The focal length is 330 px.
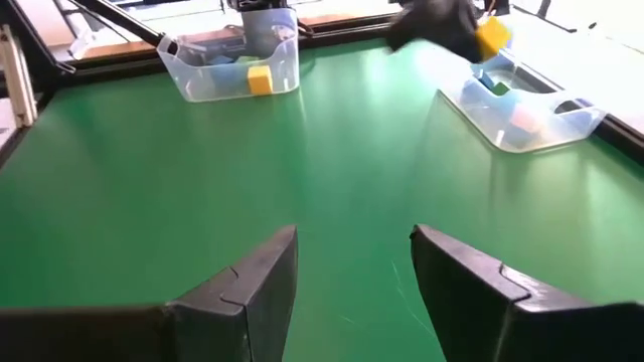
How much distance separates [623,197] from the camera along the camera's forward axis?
0.331 metres

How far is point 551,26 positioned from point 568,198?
0.283 m

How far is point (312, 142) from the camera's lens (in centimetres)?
42.3

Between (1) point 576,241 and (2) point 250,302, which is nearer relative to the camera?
(2) point 250,302

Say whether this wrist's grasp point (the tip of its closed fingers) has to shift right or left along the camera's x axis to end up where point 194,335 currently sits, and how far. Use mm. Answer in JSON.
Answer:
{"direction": "left", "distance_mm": 28}

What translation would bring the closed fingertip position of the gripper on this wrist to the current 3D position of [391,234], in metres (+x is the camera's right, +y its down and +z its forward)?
(0.049, 0.031, 0.204)

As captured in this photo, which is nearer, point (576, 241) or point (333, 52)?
point (576, 241)

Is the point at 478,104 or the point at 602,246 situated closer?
the point at 602,246

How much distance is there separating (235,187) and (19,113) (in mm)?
393

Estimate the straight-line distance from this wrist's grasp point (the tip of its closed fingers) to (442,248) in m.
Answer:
0.031

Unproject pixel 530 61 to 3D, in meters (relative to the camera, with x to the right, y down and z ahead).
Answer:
(0.305, -0.183, 0.495)

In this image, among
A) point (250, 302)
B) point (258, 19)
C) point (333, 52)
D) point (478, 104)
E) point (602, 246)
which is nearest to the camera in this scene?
point (250, 302)

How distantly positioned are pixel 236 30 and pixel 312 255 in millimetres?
446

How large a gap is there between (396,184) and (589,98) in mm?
243

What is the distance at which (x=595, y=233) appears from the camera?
0.988 feet

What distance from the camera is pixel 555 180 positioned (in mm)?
352

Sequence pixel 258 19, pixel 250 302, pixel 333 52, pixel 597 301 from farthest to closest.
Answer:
1. pixel 333 52
2. pixel 258 19
3. pixel 597 301
4. pixel 250 302

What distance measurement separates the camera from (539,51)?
484 mm

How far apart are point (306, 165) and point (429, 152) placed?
148mm

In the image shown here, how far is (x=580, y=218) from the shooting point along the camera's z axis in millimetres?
314

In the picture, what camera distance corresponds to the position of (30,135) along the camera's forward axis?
468 mm

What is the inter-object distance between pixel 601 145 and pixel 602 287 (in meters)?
0.206

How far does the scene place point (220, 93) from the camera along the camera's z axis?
50.5 centimetres

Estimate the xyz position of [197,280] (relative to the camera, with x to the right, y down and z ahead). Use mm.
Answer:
(-116, 86, 289)

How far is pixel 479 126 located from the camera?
0.422 metres

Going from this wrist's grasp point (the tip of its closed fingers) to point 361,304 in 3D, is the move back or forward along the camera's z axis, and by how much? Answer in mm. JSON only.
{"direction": "forward", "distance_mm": 157}

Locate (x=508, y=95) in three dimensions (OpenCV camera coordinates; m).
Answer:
(0.194, -0.095, 0.355)
